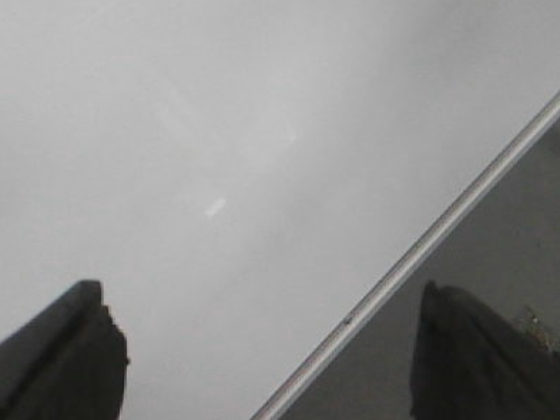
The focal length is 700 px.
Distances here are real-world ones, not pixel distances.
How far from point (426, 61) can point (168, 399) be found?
0.249 m

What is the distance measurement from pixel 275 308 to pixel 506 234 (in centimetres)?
87.4

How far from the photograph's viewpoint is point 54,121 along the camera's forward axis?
1.035 ft

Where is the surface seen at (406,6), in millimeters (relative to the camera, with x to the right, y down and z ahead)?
(73, -117, 398)

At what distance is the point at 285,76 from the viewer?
0.370 meters

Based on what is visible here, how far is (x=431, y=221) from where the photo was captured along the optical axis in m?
0.473

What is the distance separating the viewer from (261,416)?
1.467 feet

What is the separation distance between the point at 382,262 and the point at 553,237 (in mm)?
834

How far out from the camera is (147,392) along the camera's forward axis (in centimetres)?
39.1

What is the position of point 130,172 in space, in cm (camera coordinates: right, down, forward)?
(-7.3, -1.8, 34.1)

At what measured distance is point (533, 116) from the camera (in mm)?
493

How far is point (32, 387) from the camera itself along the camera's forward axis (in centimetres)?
8.6

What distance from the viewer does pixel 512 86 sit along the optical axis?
0.471 m

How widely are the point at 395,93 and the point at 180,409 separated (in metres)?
0.224

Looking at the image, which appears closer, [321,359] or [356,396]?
[321,359]

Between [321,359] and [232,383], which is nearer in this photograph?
[232,383]

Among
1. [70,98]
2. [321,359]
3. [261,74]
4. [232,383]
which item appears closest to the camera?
[70,98]

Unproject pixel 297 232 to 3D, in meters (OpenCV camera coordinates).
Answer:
(0.010, 0.013, 0.412)

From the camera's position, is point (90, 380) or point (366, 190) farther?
point (366, 190)

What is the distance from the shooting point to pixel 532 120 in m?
0.493

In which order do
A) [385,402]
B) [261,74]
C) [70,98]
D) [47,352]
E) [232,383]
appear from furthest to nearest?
[385,402] > [232,383] > [261,74] > [70,98] > [47,352]

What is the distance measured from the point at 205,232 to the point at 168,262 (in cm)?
2.5
